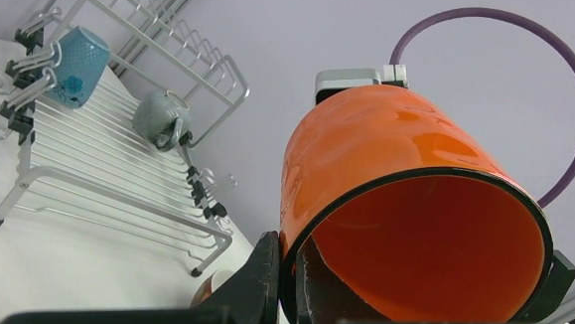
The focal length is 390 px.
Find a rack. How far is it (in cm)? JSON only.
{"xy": [148, 189], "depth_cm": 68.4}
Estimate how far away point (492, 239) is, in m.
0.14
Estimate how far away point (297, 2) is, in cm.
80.0
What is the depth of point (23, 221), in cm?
44.8
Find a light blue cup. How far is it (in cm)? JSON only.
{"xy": [84, 50], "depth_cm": 55.7}
